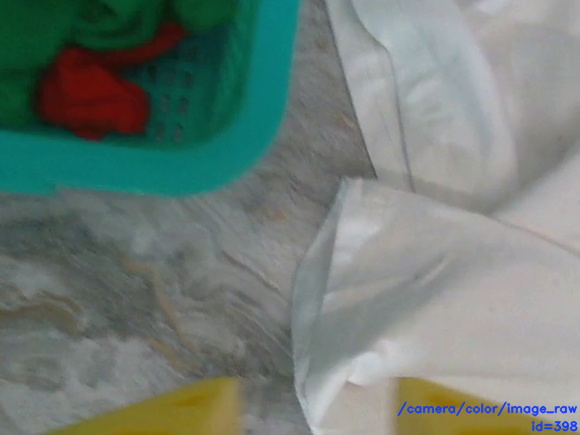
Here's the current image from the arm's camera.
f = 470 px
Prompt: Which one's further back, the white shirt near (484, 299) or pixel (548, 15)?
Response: pixel (548, 15)

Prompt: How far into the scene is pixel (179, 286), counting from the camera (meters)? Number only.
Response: 0.233

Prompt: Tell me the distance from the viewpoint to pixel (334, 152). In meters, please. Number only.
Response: 0.252

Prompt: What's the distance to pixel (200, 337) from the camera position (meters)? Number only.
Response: 0.229

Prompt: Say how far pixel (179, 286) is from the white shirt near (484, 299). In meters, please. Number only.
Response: 0.157

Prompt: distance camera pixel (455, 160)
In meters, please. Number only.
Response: 0.257

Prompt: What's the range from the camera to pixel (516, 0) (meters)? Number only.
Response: 0.281

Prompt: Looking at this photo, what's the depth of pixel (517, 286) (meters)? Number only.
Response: 0.247

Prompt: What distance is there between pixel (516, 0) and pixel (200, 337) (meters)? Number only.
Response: 0.266

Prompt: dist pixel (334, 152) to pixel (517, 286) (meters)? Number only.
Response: 0.121

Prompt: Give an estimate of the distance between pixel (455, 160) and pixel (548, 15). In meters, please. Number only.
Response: 0.115

